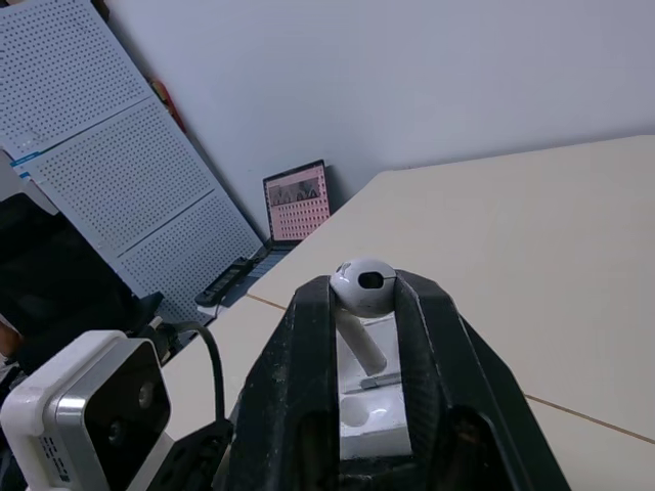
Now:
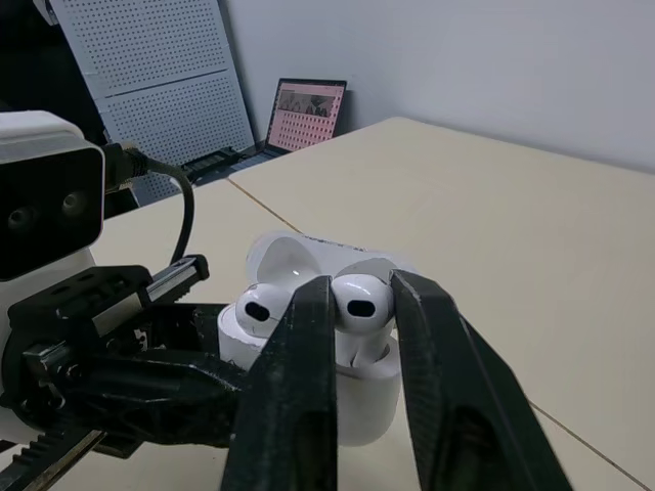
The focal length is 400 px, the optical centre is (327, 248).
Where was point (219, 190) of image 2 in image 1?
[244, 308]
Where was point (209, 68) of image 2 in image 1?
[198, 194]
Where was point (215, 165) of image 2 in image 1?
[233, 279]
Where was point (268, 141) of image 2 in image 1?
[274, 238]
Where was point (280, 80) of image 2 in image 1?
[264, 180]
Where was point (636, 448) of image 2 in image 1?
out of view
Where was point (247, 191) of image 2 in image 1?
[267, 300]
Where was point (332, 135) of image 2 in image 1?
[329, 212]
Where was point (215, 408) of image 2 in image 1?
on the gripper
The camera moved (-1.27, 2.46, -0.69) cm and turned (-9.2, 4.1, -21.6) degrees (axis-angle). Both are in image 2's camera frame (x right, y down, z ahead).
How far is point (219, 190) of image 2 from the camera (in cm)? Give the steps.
Same point in image 1: (244, 308)
Lens distortion: small
Corrected for the turn = (244, 308) rotated by (9.2, -4.1, 21.6) degrees = (210, 205)
Parallax in y = 205 - 190 = 15 px
Pixels from centre = 205 - 248 = -43 px
Depth = (focal length * move down - pixels from centre * move ahead) / parallax = (400 * 2.46 - (-43) * (-0.69)) / 15 = (984 - 29.67) / 15 = 954.33 / 15 = 63.6 cm
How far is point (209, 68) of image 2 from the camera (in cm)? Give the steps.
Same point in image 1: (198, 194)
Lens distortion: small
Corrected for the turn = (198, 194) rotated by (9.2, -4.1, 21.6) degrees = (203, 73)
Parallax in x = 203 - 209 = -6 px, too small to triangulate
Depth ≈ 128.4 cm
